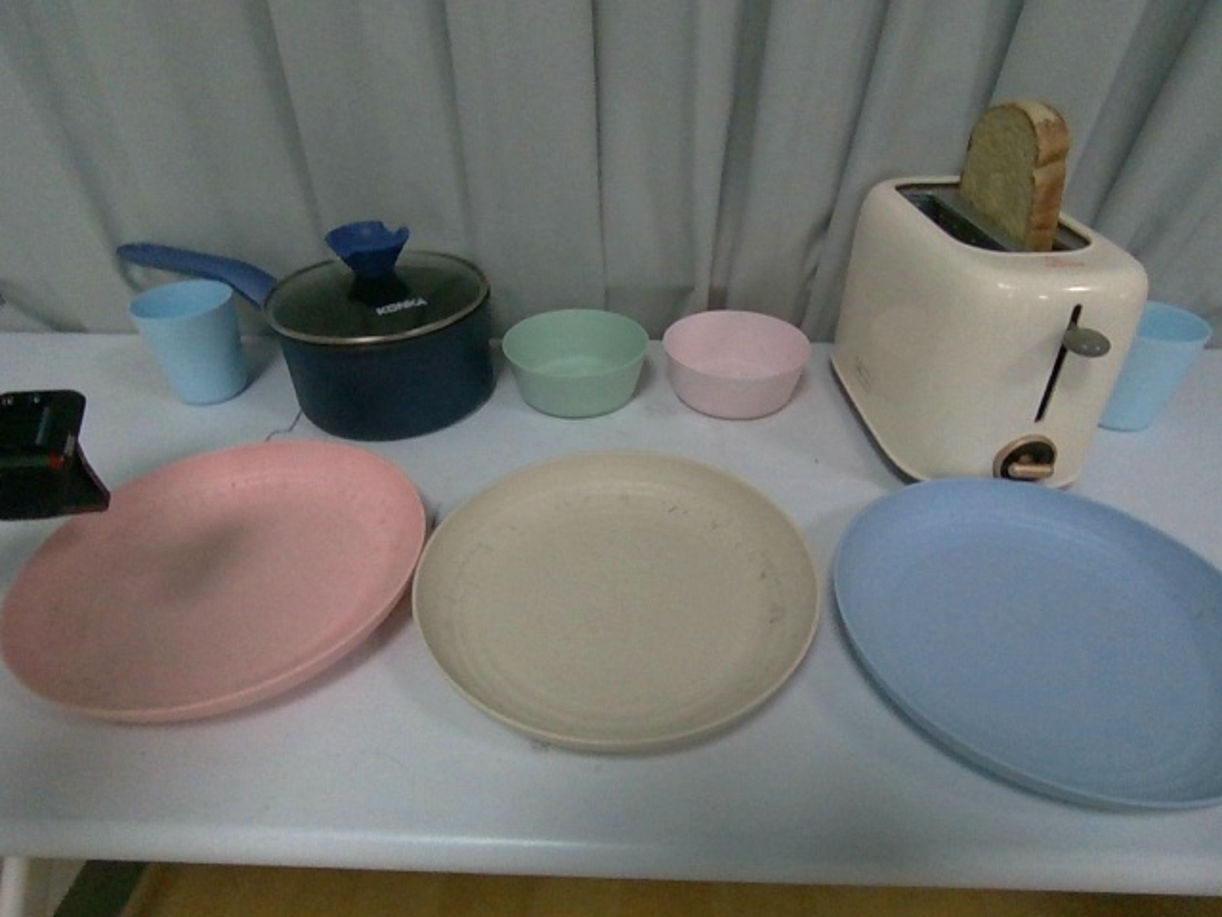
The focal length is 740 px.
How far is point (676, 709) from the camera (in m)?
0.38
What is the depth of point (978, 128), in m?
0.53
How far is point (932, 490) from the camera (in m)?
0.49
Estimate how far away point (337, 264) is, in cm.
59.9
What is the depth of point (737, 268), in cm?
64.3
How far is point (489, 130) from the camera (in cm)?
56.1
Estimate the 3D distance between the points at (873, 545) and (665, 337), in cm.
24.8
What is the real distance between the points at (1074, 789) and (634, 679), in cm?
20.2
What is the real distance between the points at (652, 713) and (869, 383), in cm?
32.2
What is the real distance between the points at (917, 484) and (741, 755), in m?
0.23
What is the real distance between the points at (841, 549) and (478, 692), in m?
0.22
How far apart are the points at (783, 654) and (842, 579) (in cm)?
6.4
